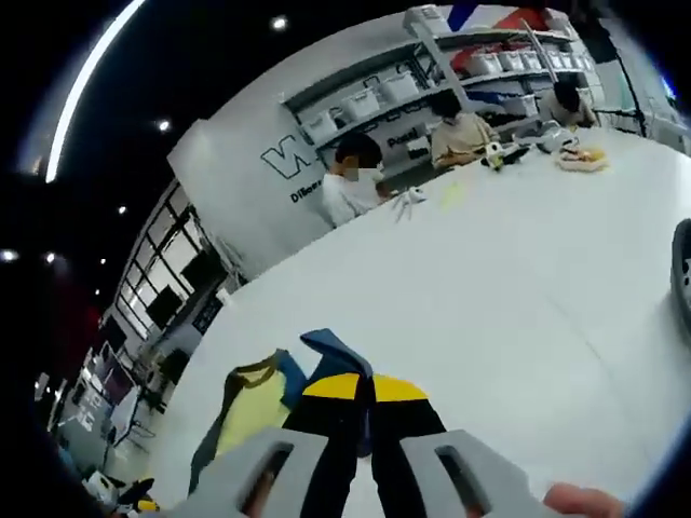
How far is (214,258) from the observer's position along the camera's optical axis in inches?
96.03

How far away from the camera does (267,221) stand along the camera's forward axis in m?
2.644

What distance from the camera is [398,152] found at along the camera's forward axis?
7.598ft

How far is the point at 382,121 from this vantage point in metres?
2.166

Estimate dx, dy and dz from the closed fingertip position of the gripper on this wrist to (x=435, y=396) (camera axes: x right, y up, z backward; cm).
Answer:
(8.0, -9.5, -9.9)

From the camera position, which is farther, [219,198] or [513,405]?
[219,198]

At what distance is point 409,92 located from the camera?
1.550 metres

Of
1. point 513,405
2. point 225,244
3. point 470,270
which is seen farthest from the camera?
point 225,244

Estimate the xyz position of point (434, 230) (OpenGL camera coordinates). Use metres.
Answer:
(0.194, 0.098, -0.550)

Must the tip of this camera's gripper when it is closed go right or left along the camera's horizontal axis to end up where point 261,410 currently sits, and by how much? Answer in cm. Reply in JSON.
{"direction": "left", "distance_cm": 18.8}

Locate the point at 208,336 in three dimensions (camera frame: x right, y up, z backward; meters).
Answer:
(-0.695, -0.314, -0.865)

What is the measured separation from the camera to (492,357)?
0.733ft

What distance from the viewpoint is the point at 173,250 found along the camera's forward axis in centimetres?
324.0

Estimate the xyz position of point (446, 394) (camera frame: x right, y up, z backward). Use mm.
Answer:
(103, -146, -221)

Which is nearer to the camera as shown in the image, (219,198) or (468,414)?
(468,414)

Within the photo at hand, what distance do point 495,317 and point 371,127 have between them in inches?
100.50

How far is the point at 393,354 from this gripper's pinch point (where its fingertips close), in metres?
0.206

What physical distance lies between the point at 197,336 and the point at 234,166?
6.624 ft

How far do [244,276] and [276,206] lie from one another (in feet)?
3.475

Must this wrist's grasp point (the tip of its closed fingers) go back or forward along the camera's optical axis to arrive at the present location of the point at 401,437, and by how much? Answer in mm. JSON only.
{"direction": "back", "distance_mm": 68}

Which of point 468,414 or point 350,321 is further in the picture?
point 350,321

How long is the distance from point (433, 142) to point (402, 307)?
1621 mm

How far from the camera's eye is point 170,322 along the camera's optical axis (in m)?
2.195

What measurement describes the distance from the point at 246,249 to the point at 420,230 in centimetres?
265.6

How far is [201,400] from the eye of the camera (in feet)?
1.507

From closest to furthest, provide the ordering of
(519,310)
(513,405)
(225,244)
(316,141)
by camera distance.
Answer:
(513,405) → (519,310) → (316,141) → (225,244)

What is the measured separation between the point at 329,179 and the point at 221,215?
1985mm
